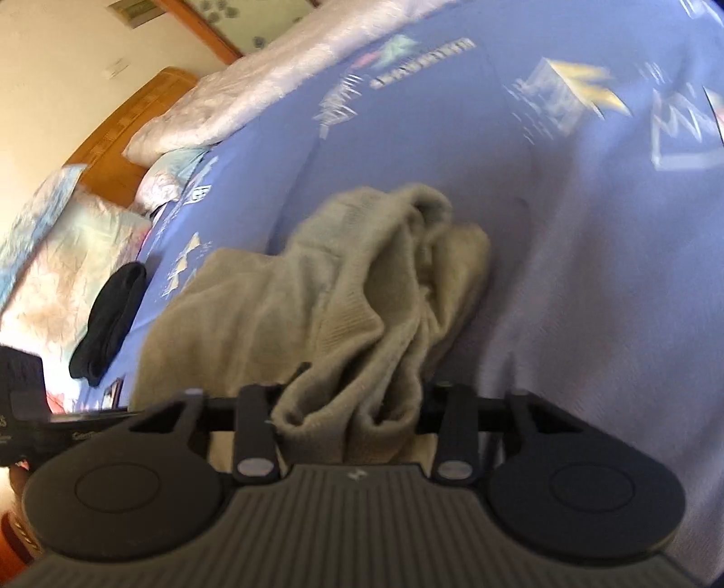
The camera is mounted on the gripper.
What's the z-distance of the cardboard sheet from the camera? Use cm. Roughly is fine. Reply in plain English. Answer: This photo doesn't show any cardboard sheet.
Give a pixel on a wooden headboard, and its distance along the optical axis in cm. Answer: column 126, row 131, 114 cm
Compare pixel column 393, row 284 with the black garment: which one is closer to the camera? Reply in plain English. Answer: Between pixel column 393, row 284 and the black garment, the one more in the foreground is pixel column 393, row 284.
